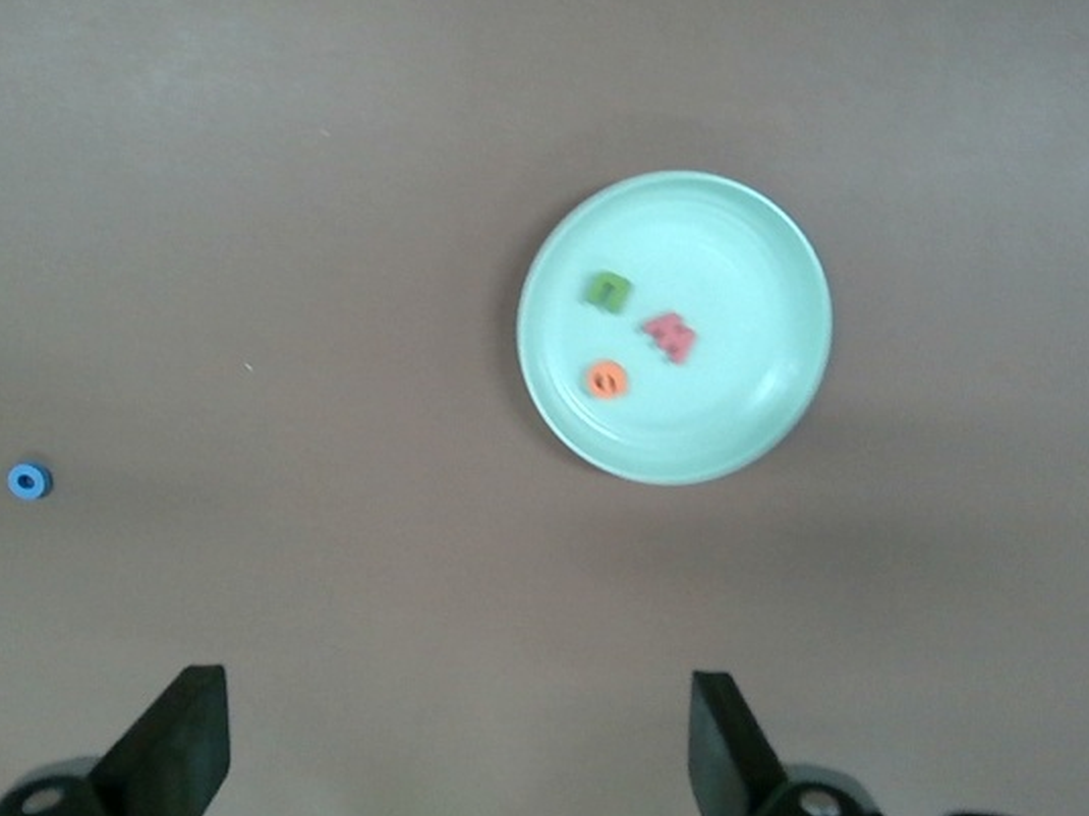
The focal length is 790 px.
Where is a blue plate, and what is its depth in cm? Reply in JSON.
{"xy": [672, 312], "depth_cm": 51.5}
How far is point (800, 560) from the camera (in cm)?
56.5
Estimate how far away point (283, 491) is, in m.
0.547
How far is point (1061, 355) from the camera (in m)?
0.531
